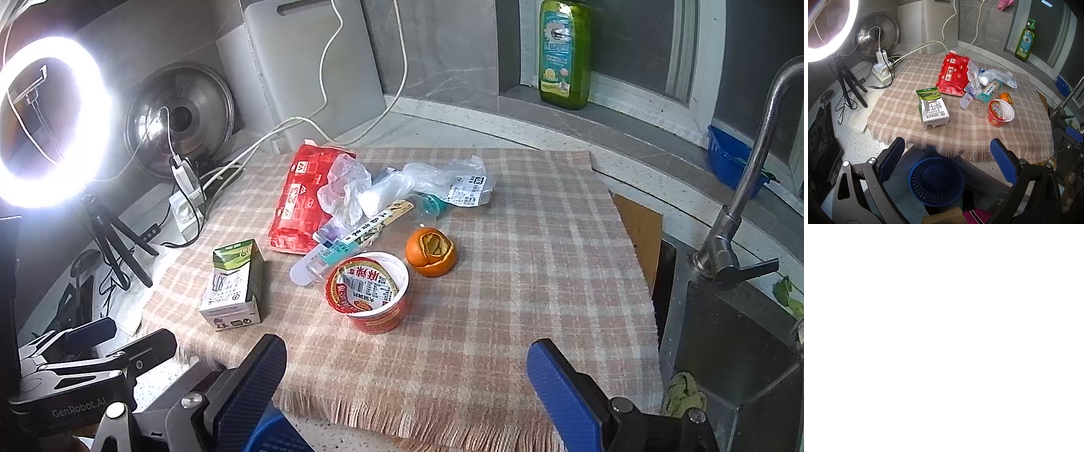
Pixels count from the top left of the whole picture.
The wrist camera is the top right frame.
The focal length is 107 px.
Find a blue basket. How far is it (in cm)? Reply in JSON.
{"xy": [936, 181], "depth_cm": 57.1}
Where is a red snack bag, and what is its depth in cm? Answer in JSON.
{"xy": [953, 75], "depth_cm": 33.8}
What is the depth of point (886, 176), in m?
0.062
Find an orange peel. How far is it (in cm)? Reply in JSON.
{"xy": [1006, 97], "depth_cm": 29.3}
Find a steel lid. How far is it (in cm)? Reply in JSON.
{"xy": [875, 36], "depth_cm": 36.8}
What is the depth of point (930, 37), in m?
0.450
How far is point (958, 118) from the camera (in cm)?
29.3
